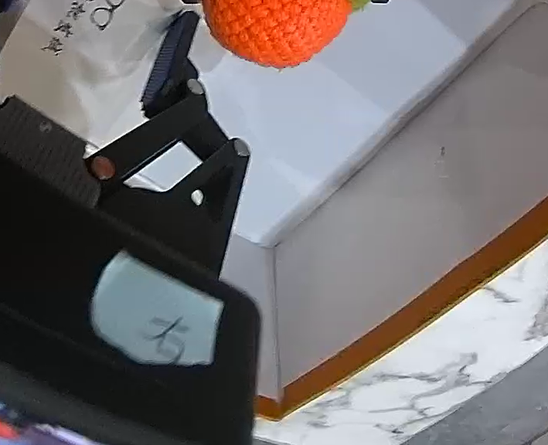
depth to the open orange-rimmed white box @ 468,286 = 20.2 cm
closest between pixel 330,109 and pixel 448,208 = pixel 448,208
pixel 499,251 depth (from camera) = 19.6 cm
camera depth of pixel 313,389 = 24.4 cm
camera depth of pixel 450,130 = 24.3 cm
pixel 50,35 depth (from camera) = 23.8 cm
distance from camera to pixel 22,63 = 24.6 cm
